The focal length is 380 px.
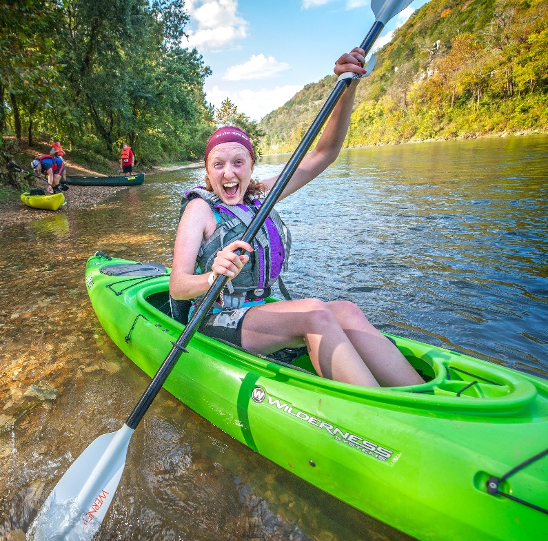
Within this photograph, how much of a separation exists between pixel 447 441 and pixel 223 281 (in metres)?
1.17

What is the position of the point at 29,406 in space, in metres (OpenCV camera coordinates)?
(-1.71, 0.95, 2.62)

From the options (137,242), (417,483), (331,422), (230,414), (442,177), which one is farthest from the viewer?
(442,177)

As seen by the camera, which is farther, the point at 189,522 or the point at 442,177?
the point at 442,177

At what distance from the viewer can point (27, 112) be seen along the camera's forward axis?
1716 centimetres

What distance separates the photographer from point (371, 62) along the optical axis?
87.2 inches

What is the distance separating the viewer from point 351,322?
2045mm

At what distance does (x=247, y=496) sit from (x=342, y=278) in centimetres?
329

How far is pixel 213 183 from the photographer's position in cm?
224

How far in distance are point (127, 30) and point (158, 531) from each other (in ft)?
60.8

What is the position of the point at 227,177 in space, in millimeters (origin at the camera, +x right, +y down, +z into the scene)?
(-268, -540, 2180)

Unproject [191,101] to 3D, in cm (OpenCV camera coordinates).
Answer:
(-480, -989, 2198)

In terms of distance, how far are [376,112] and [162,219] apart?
255ft

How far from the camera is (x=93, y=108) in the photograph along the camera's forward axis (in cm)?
1953

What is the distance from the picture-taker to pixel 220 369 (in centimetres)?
219

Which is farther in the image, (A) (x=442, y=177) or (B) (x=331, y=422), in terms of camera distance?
(A) (x=442, y=177)

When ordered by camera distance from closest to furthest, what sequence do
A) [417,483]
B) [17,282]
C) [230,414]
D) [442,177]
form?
[417,483] < [230,414] < [17,282] < [442,177]

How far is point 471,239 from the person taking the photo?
6055mm

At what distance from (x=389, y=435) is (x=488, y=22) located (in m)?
82.3

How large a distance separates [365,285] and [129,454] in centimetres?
323

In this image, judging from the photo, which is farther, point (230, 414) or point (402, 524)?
point (230, 414)

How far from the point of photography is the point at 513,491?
1292mm

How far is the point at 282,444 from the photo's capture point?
1.86m
